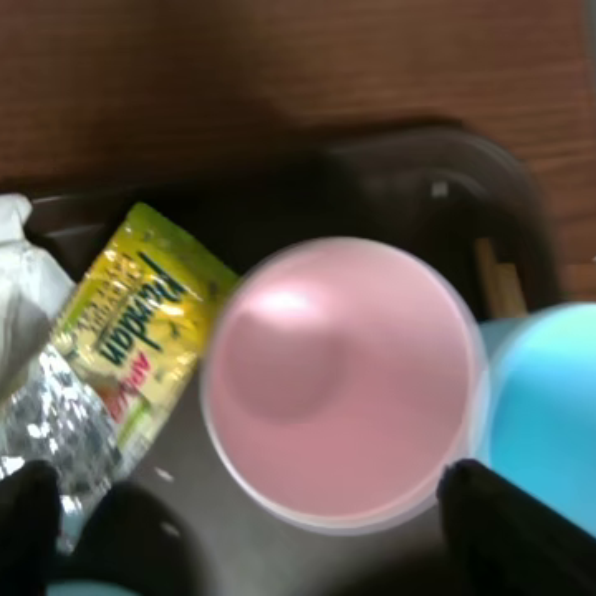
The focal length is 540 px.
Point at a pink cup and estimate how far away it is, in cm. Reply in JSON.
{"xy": [343, 371], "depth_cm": 17.0}
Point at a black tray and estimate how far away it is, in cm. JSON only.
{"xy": [421, 189], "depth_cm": 23.6}
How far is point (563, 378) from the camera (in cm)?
18.9
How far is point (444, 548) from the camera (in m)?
0.230
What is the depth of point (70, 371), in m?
0.195
